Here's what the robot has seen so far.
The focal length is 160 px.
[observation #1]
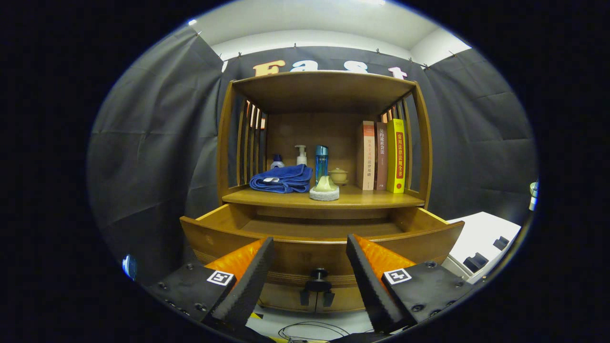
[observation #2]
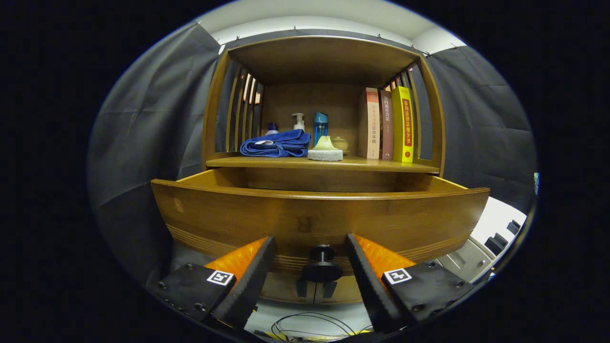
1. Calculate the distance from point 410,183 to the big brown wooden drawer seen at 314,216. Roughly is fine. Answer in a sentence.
As the crow flies, point 410,183 to the big brown wooden drawer seen at 314,216 is 35 cm.
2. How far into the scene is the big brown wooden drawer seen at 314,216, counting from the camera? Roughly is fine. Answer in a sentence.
The big brown wooden drawer seen at 314,216 lies at roughly 15 cm from the camera.
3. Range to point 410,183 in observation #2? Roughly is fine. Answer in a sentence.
The distance between the lens and point 410,183 in observation #2 is 37 cm.
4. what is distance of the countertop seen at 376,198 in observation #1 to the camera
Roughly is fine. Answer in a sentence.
Relative to the camera, the countertop seen at 376,198 in observation #1 sits at a depth of 38 cm.
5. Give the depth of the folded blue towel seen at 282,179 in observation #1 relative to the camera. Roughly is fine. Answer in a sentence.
From where the picture was taken, the folded blue towel seen at 282,179 in observation #1 is about 47 cm away.
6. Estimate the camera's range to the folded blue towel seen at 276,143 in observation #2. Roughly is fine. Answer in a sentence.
The distance between the lens and the folded blue towel seen at 276,143 in observation #2 is 38 cm.
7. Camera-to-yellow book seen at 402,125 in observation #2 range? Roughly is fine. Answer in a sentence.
The image puts the yellow book seen at 402,125 in observation #2 at a depth of 37 cm.
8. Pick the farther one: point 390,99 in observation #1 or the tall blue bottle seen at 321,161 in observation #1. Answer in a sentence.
For point 390,99 in observation #1 versus the tall blue bottle seen at 321,161 in observation #1, the deeper object is the tall blue bottle seen at 321,161 in observation #1.
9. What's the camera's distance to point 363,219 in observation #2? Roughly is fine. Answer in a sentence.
The camera sees point 363,219 in observation #2 at a depth of 14 cm.
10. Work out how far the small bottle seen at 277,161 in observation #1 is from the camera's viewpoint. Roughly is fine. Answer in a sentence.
Judging by eye, the small bottle seen at 277,161 in observation #1 is 67 cm from the camera.
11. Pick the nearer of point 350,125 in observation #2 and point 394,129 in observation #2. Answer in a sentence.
The nearer to the camera, of point 350,125 in observation #2 and point 394,129 in observation #2, is point 394,129 in observation #2.
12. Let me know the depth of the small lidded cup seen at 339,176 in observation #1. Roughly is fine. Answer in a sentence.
The image puts the small lidded cup seen at 339,176 in observation #1 at a depth of 61 cm.
